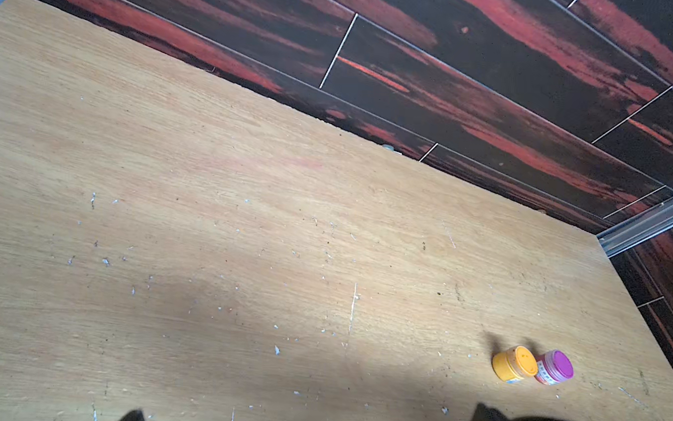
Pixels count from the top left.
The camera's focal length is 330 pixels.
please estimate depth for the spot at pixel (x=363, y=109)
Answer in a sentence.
The spot at pixel (x=363, y=109) has a depth from the camera of 21.1 inches.
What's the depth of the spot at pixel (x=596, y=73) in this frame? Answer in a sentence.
The depth of the spot at pixel (x=596, y=73) is 19.9 inches.
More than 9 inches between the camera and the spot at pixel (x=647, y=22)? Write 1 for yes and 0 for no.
1
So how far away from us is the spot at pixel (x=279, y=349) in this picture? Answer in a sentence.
The distance from the camera to the spot at pixel (x=279, y=349) comes out to 11.5 inches.
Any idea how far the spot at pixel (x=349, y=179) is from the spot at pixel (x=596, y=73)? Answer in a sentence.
Between the spot at pixel (x=349, y=179) and the spot at pixel (x=596, y=73), the distance is 14.2 inches.
